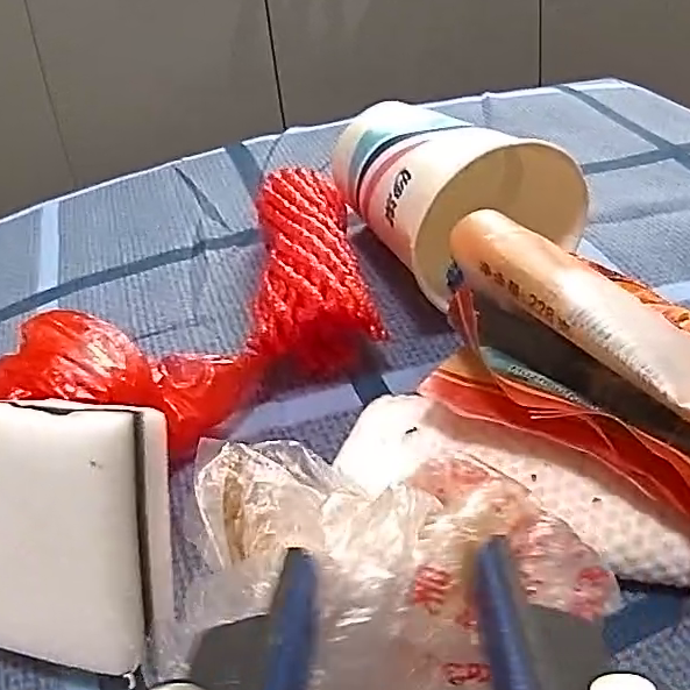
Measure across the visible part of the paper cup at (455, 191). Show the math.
Physical size ≈ 5.6 cm
Opposite edges: (388, 247), (518, 139)
Size in pixels = sqrt((518 - 388)^2 + (247 - 139)^2) = 169 px
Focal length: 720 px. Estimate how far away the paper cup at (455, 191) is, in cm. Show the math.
Distance = focal length * physical size / size in pixels = 720 * 5.6 / 169 = 23.9 cm
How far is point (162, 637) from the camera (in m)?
0.146
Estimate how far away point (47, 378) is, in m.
0.171
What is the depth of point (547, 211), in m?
0.243
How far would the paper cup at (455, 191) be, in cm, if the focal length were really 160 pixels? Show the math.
Distance = focal length * physical size / size in pixels = 160 * 5.6 / 169 = 5.3 cm
